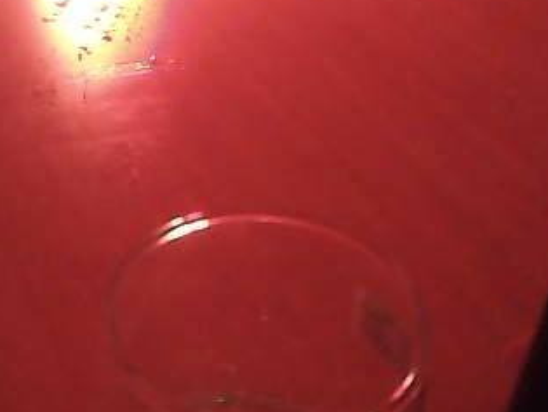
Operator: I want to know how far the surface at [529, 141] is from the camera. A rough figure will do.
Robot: About 598 mm.
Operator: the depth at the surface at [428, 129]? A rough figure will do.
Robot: About 599 mm.
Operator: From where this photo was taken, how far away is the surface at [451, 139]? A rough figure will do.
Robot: About 590 mm.
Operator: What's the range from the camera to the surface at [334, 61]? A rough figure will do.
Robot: About 664 mm.
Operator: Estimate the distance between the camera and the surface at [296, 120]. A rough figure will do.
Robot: About 591 mm.
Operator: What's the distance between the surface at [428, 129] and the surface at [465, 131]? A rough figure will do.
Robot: About 27 mm.
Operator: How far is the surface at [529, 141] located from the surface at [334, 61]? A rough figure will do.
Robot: About 168 mm.
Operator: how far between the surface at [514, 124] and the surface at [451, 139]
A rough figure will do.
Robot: About 59 mm.
